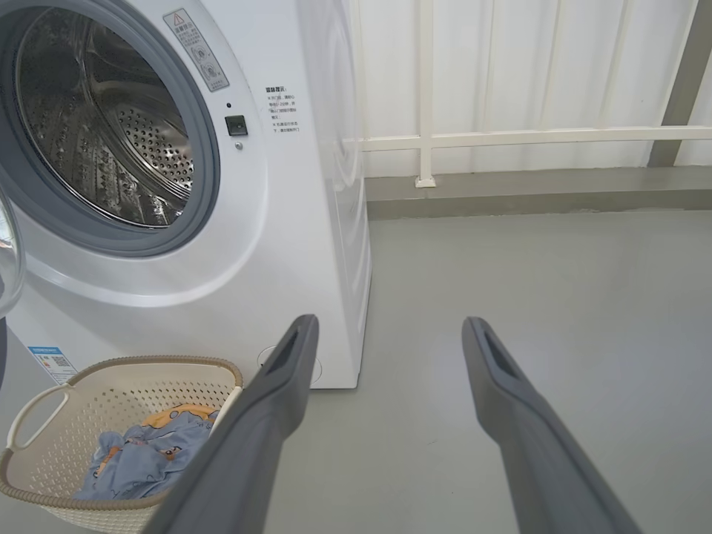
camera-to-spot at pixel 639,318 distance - 718 mm
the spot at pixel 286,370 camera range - 82 mm
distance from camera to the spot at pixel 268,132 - 400 mm
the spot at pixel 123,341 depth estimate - 604 mm
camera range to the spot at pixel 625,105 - 1112 mm
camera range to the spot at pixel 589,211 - 1149 mm
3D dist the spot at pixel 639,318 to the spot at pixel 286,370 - 876 mm
